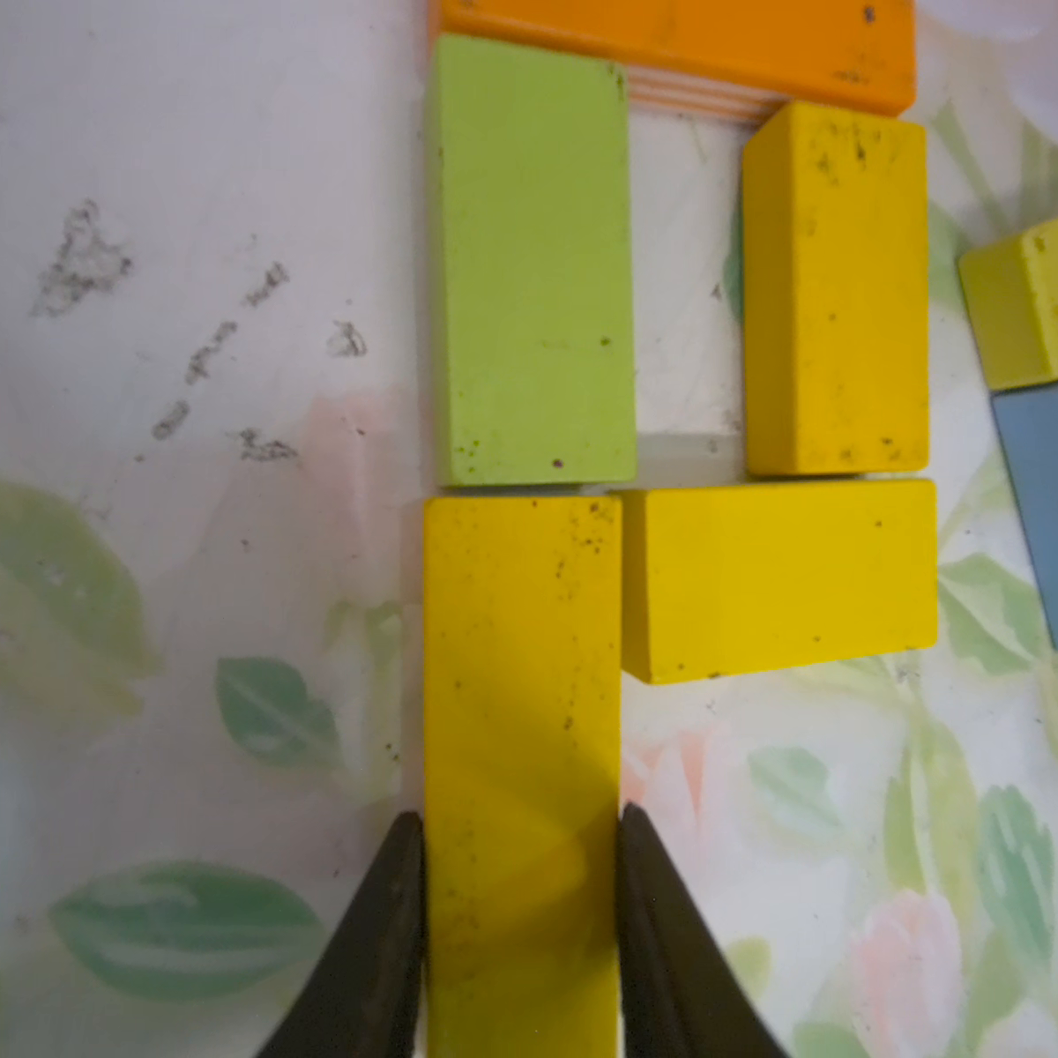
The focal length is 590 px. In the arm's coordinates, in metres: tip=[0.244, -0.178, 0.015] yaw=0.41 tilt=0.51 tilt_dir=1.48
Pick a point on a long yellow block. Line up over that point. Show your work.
Long yellow block: pixel (522, 660)
Going straight down, the gripper lands at: (526, 848)
Gap right in the picture ≈ -0.002 m
Gap up in the picture ≈ 0.029 m
Picture right, in the arm's axes = (cos(yaw), sin(yaw)) = (cos(0.41), sin(0.41)) = (0.917, 0.399)
Picture up, in the arm's axes = (-sin(yaw), cos(yaw)) = (-0.399, 0.917)
Move = gap right * picture right + gap up * picture up = -0.002 * (0.917, 0.399) + 0.029 * (-0.399, 0.917) = (-0.013, 0.026) m
Goal = tip + move = (0.244, -0.178) + (-0.013, 0.026) = (0.231, -0.152) m
Length of the move = sqrt((-0.013)^2 + 0.026^2) = 0.029 m
Lined up before the move (within 0.02 m)? 0.029 >= 0.02, so no
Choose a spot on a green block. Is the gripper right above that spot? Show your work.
Green block: pixel (532, 264)
Going straight down, the gripper lands at: (526, 848)
Gap right in the picture ≈ 0.000 m
Gap up in the picture ≈ 0.084 m
Picture right, in the arm's axes = (cos(yaw), sin(yaw)) = (cos(0.41), sin(0.41)) = (0.917, 0.399)
Picture up, in the arm's axes = (-sin(yaw), cos(yaw)) = (-0.399, 0.917)
Move = gap right * picture right + gap up * picture up = 0.000 * (0.917, 0.399) + 0.084 * (-0.399, 0.917) = (-0.034, 0.077) m
Goal = tip + move = (0.244, -0.178) + (-0.034, 0.077) = (0.210, -0.101) m
Length of the move = sqrt((-0.034)^2 + 0.077^2) = 0.084 m
Lined up (within 0.02 m)? 0.084 >= 0.02, so no
